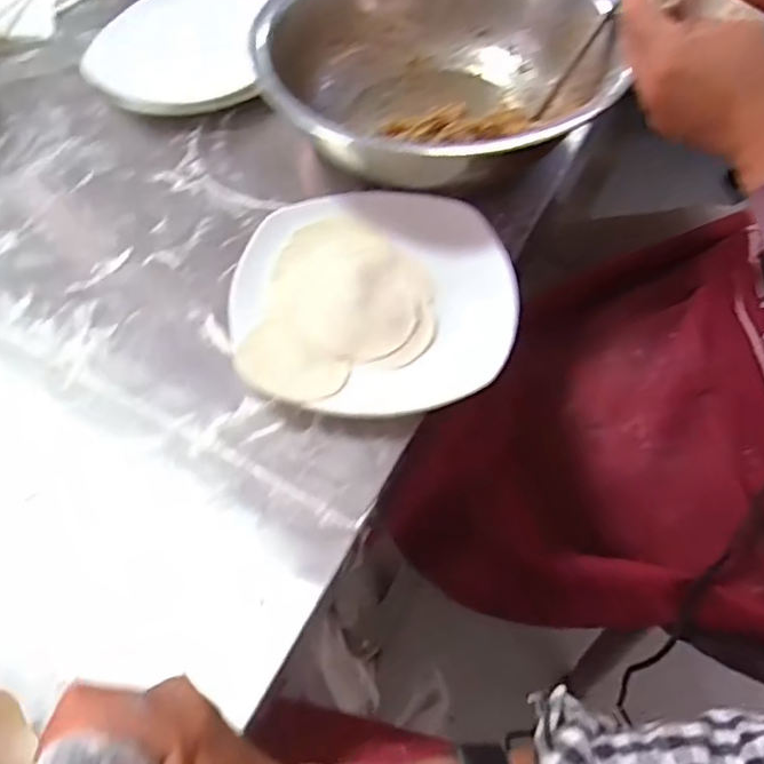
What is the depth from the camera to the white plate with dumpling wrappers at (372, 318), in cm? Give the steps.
Edges: (227, 304), (518, 304)
Real size across the line of sight ≈ 19.7 cm
Size in the image = 518 − 227 = 291 px
Focal length ≈ 680 px
Depth = focal length × real size ÷ size in the image = 680 × 19.7 ÷ 291 = 46.0 cm
